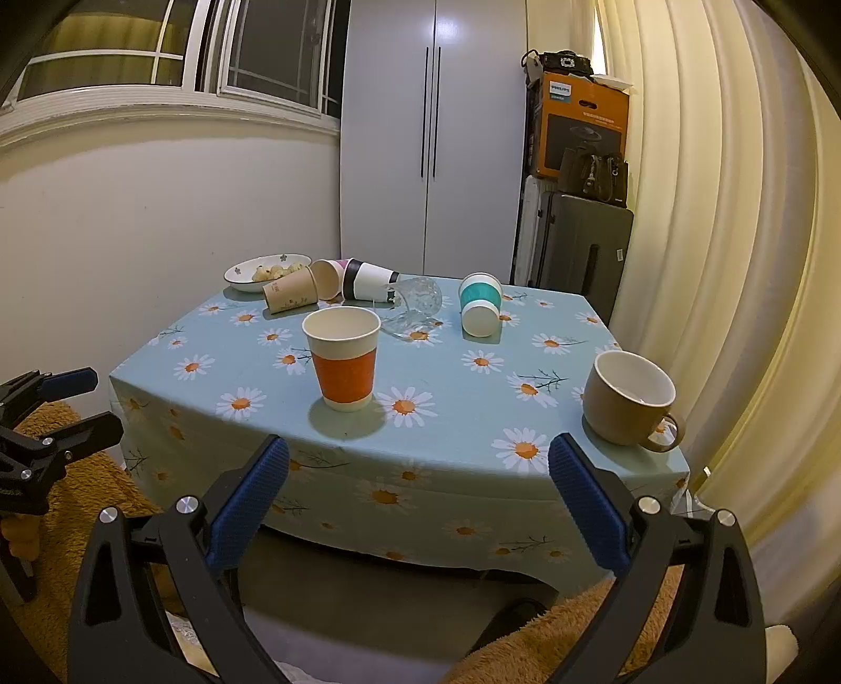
Measured across, the teal-banded cup seen at <480, 290> comes to 0.06 metres.
The camera sees the teal-banded cup seen at <480, 290> at a depth of 0.47 metres.
The orange-sleeved paper cup seen at <348, 354> appears at a camera distance of 0.29 metres.
Edge to edge, the orange-sleeved paper cup seen at <348, 354> spans 0.06 metres.
The real-world length of the orange-sleeved paper cup seen at <348, 354> comes to approximately 0.11 metres.
